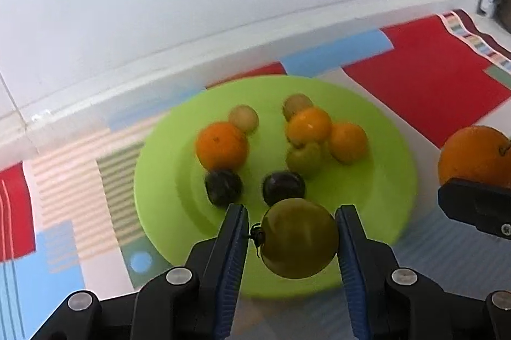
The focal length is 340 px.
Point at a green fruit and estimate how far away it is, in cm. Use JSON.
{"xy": [299, 247], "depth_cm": 10.2}
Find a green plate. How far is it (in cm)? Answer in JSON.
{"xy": [177, 215], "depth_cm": 22.6}
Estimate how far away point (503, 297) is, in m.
0.063
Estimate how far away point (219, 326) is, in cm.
6.9
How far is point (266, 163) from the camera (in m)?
0.274
